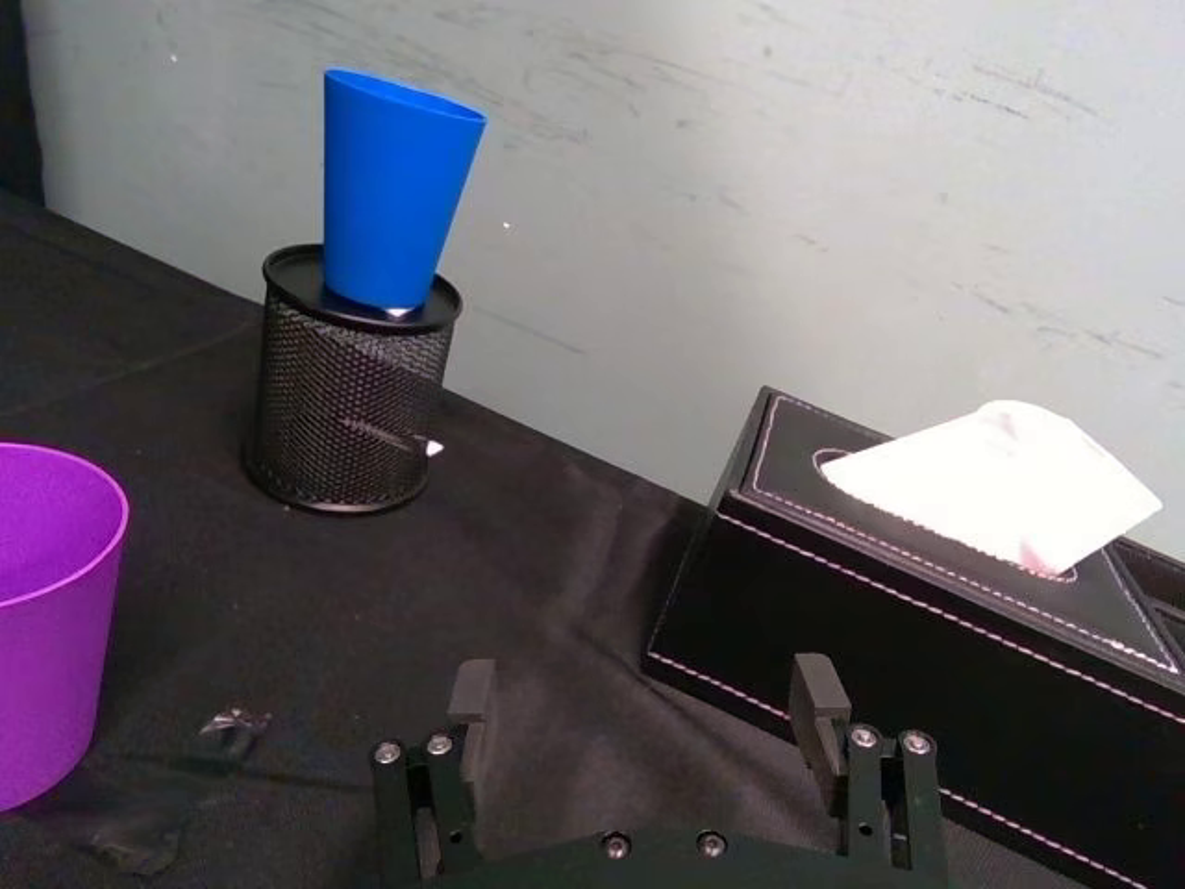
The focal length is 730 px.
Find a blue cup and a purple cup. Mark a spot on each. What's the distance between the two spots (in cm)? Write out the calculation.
Blue cup: pixel (400, 143), depth ≈ 26.6 cm
Purple cup: pixel (63, 510), depth ≈ 19.7 cm
Difference in the image plane ≈ 14.8 cm
Depth difference = 26.6 − 19.7 = 6.9 cm
Distance = √(difference in the image plane² + depth difference²) = √(14.8² + 6.9²) = 16.3 cm
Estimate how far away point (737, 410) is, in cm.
68.7
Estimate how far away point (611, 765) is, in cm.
26.0
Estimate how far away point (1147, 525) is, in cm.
60.1
